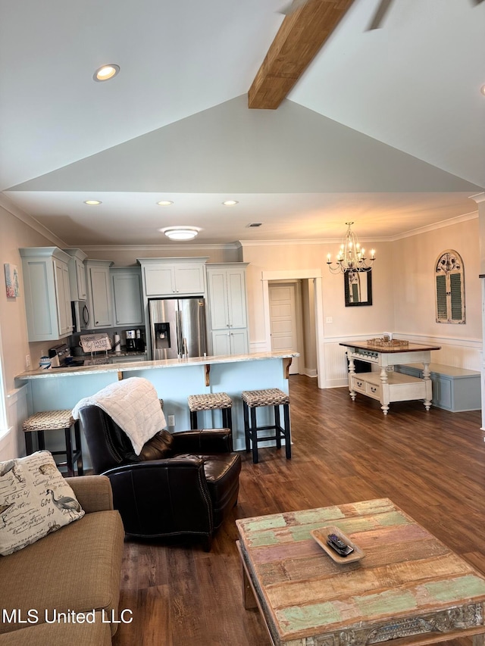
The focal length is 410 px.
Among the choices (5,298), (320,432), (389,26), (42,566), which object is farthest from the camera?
(320,432)

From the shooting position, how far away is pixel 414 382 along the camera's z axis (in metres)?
5.46

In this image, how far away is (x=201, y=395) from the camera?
3.97 m

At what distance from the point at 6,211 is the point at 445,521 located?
4.21 m

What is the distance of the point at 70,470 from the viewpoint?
11.6ft

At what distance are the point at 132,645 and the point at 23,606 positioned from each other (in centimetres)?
62

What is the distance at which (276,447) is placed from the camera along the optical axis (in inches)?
169

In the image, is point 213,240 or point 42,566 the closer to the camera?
point 42,566

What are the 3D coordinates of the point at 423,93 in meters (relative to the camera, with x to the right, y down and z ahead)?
(1.43, -1.82, 3.24)

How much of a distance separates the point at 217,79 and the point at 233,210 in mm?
1471

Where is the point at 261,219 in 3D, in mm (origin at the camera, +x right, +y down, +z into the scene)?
(239, -1283, 5047)

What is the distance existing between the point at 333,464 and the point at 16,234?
3.65m

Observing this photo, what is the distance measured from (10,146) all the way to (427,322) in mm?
5964

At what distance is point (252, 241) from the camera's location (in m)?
6.73

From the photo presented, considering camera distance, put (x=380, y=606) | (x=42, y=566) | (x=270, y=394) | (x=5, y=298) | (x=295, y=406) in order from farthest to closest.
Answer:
1. (x=295, y=406)
2. (x=270, y=394)
3. (x=5, y=298)
4. (x=42, y=566)
5. (x=380, y=606)

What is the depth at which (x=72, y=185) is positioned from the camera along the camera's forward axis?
3445 millimetres

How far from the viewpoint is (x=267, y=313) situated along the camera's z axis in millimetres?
6910

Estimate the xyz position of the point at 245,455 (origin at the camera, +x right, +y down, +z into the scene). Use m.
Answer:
(0.03, 1.34, 4.12)

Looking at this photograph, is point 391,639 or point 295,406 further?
point 295,406

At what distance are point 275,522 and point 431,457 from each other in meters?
2.50

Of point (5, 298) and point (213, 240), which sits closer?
point (5, 298)

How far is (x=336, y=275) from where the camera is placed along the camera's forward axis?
713cm

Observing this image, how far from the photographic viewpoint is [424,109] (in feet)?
11.2
